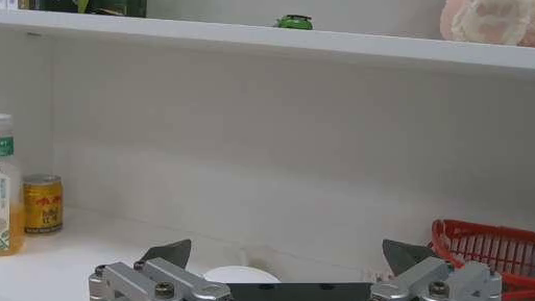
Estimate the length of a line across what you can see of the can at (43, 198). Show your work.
Actual size ≈ 9.7 cm
Endpoints: (42, 174), (45, 232)
Size in pixels = √((45 - 42)² + (232 - 174)²) = 58 px
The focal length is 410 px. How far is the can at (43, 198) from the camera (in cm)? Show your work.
Distance = focal length × actual size / size in pixels = 410 × 9.7 / 58 = 68.6 cm
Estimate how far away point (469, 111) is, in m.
0.591
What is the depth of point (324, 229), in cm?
67.8
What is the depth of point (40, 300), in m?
0.503
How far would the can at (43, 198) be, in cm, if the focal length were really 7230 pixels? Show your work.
Distance = focal length × actual size / size in pixels = 7230 × 9.7 / 58 = 1209.2 cm
